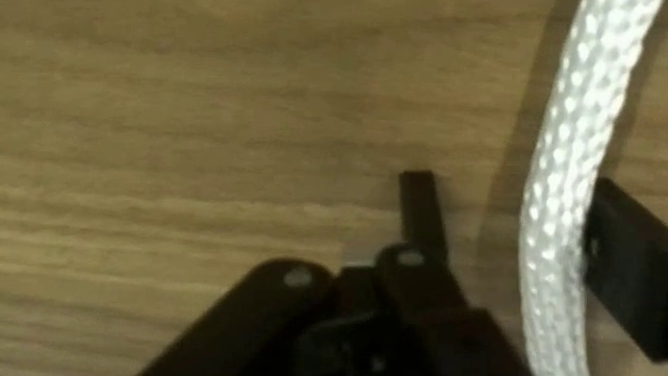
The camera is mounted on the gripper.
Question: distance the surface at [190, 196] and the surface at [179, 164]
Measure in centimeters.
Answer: 0.8 centimetres

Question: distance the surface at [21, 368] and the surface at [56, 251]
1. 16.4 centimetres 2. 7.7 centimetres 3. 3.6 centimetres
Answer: 3

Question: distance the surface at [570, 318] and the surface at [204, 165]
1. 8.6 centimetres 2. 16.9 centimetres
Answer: 1

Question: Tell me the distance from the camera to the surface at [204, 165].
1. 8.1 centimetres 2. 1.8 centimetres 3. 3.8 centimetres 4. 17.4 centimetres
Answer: 4

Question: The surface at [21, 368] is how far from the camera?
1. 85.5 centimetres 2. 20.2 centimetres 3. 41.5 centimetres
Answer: 2

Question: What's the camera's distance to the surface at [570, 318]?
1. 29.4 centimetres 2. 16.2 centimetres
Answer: 2

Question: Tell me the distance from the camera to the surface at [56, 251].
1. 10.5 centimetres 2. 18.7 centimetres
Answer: 2

